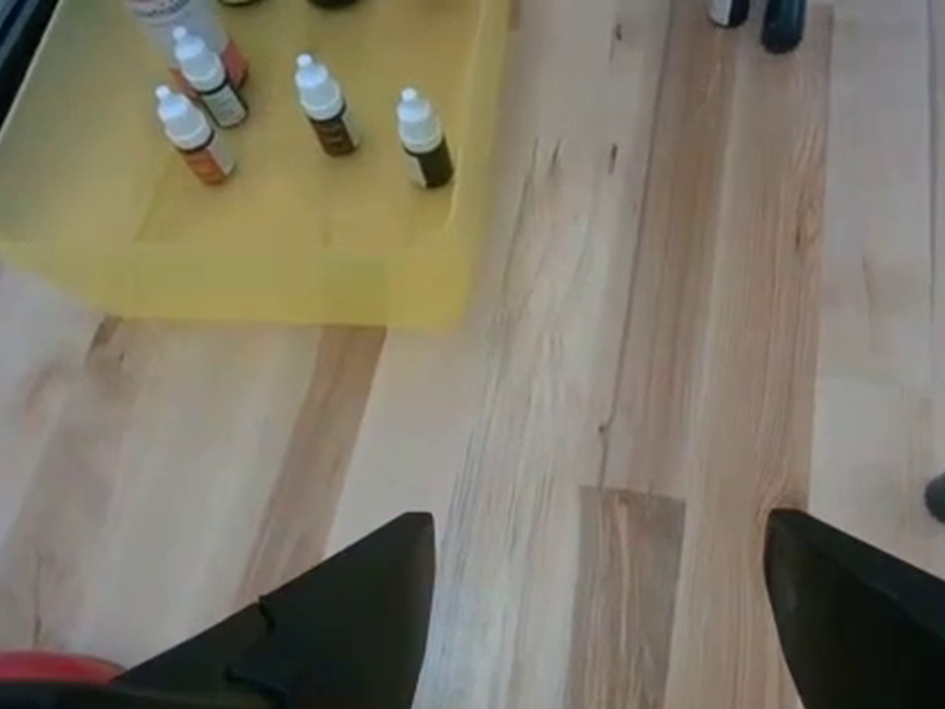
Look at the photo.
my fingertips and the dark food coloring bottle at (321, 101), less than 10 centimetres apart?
no

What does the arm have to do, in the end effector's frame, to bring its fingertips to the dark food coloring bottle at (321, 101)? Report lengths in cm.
10.4 centimetres to the left, 7.5 centimetres up and 24.7 centimetres forward

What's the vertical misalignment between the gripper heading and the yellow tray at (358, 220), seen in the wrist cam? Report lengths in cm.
2.5 centimetres up

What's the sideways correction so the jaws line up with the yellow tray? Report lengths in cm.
9.2 centimetres to the left

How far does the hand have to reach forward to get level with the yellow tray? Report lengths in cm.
around 24.8 centimetres

